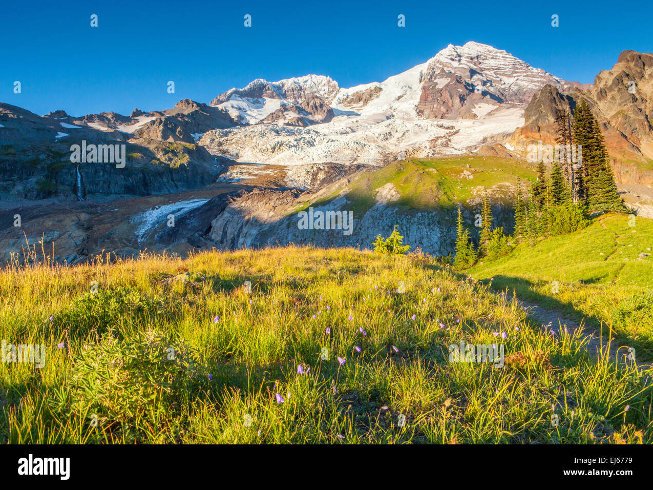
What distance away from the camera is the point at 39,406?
2375 mm

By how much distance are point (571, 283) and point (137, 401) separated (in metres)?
18.0

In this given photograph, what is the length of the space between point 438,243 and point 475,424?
4369cm

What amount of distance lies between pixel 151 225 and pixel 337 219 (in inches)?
1786

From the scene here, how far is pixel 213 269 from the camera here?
891 cm

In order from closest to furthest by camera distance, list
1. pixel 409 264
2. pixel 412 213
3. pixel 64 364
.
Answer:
pixel 64 364
pixel 409 264
pixel 412 213

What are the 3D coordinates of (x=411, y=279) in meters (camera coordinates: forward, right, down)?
(7.61, 2.16, 0.88)

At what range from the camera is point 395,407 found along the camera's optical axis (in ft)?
8.75

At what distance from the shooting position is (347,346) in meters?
3.63

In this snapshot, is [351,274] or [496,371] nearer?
[496,371]

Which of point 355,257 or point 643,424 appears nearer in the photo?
point 643,424

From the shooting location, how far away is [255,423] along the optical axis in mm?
2154

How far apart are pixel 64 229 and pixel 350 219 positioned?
65.9 metres

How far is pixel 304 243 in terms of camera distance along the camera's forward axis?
160 feet

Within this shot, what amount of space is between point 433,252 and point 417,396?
4238 centimetres

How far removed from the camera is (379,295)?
591 cm

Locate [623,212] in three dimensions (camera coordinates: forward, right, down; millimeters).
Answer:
(30176, 29727, -3200)

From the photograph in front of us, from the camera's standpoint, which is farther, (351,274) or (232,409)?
(351,274)

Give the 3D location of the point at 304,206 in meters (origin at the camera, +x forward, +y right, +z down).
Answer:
(57.77, -4.25, -7.44)

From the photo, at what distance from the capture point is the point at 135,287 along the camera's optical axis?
6104 millimetres

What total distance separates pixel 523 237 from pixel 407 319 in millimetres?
41211

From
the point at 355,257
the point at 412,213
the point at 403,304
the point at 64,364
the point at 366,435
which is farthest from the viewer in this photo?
the point at 412,213

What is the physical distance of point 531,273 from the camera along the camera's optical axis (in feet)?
76.9
